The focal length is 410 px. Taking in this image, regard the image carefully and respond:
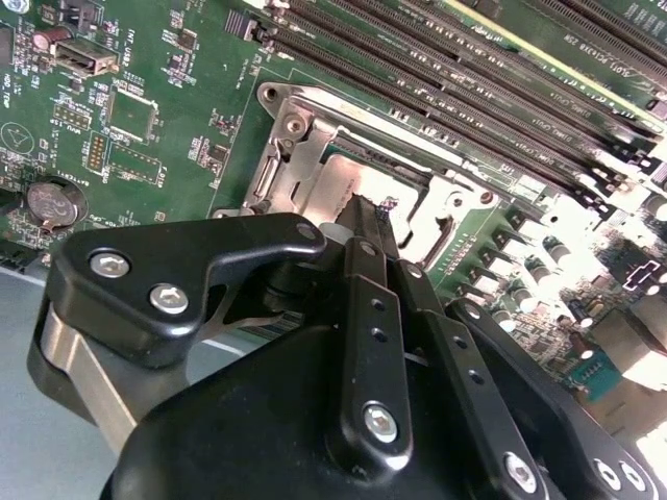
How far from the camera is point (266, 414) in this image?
6.4cm

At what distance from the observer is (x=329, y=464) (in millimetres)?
61

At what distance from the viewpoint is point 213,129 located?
15.6 centimetres

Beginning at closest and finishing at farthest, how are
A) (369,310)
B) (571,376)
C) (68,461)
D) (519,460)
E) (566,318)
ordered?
(519,460) < (369,310) < (68,461) < (566,318) < (571,376)

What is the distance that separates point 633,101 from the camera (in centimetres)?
14.7

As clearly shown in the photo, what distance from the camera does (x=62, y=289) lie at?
0.219 feet

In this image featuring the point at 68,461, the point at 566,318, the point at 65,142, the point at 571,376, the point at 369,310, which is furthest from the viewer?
the point at 571,376

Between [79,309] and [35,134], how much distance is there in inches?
5.12

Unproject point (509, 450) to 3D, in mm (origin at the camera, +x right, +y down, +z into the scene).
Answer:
(30, 34, 69)

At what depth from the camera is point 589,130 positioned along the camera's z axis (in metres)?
0.15

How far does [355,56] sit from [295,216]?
0.06m

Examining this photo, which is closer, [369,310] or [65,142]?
[369,310]

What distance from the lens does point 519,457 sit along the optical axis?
68 millimetres

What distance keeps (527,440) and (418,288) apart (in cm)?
4.5

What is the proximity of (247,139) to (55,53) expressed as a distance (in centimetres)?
6.6

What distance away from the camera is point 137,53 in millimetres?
143

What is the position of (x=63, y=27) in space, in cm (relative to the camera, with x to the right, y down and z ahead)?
(-8.8, -7.2, 13.3)

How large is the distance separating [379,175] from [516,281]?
86 mm

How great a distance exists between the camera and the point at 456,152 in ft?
0.52

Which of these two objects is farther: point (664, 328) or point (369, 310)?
point (664, 328)

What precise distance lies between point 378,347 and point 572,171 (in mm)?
125

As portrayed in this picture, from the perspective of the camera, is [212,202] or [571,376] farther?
[571,376]

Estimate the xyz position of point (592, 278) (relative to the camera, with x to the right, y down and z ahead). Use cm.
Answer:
(11.9, 1.4, 18.8)
